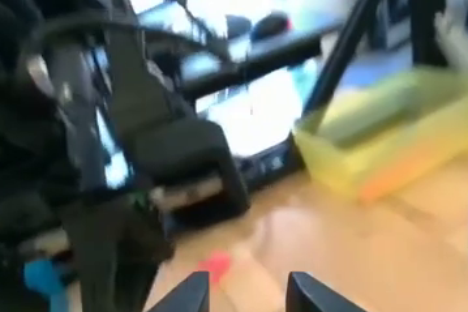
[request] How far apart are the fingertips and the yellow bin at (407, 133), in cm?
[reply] 37.7
